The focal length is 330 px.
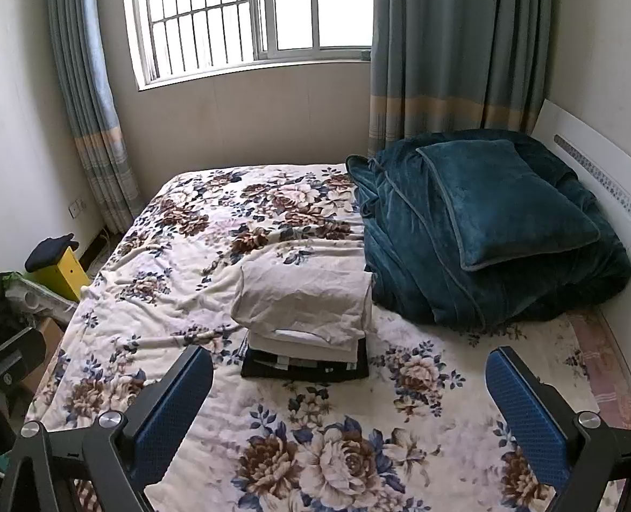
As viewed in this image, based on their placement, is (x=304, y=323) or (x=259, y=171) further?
(x=259, y=171)

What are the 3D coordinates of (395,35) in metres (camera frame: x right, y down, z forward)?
(0.318, -0.953, 1.160)

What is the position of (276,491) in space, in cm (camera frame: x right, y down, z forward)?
(-9.2, 47.5, 54.3)

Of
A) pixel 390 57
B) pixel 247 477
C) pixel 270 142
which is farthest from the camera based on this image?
pixel 270 142

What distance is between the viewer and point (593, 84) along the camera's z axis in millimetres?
797

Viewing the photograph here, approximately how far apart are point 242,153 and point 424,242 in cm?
126.1

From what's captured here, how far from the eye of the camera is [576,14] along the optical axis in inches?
30.36

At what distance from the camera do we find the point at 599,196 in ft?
2.717

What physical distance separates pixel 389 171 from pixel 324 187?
11.96 inches

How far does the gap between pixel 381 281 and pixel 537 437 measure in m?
0.850

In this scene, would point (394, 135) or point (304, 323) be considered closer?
point (304, 323)

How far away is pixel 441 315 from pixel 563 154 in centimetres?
97.8

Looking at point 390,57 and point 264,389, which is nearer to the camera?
point 264,389

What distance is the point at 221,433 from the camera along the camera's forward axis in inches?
25.26

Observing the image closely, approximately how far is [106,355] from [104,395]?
138 mm

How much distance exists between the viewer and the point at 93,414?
0.654m

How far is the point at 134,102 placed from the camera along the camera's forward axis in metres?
1.592

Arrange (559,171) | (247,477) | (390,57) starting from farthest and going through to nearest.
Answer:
1. (390,57)
2. (559,171)
3. (247,477)

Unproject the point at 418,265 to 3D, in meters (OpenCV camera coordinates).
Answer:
(0.269, 0.024, 0.841)

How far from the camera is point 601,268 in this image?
65.9 cm

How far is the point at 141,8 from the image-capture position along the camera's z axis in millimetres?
1298

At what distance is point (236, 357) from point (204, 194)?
2.841ft

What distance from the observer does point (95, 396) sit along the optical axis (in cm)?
69.5
